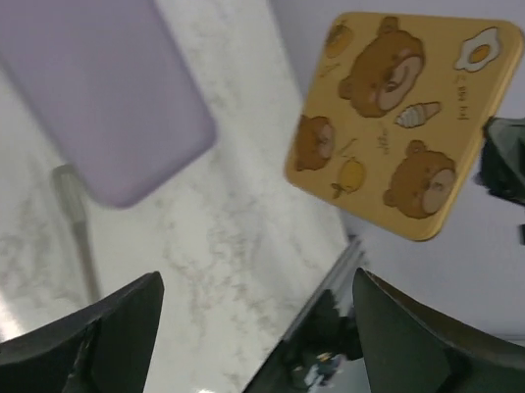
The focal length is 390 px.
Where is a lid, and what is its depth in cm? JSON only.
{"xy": [406, 88], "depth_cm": 34.3}
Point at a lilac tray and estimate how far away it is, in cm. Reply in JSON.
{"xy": [94, 62], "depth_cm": 40.8}
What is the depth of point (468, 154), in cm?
30.3
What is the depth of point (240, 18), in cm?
64.2
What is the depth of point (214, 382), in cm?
49.3
